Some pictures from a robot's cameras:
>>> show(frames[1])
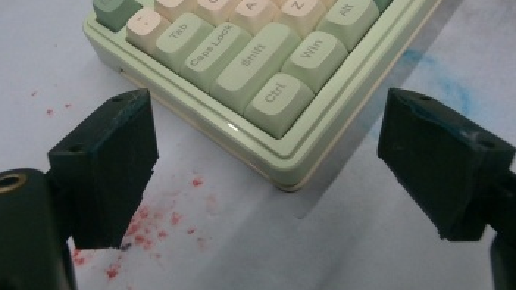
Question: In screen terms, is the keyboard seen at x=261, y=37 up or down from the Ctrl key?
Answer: up

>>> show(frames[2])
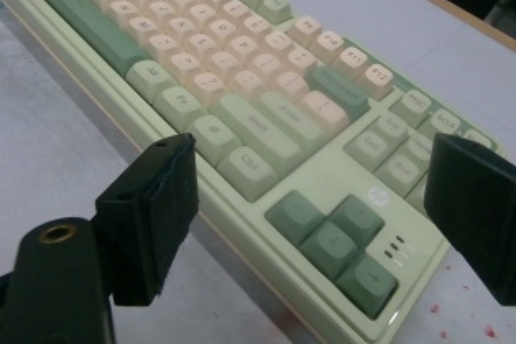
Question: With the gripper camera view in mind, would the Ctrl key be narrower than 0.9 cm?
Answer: no

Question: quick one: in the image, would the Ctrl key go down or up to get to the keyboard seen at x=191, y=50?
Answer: up

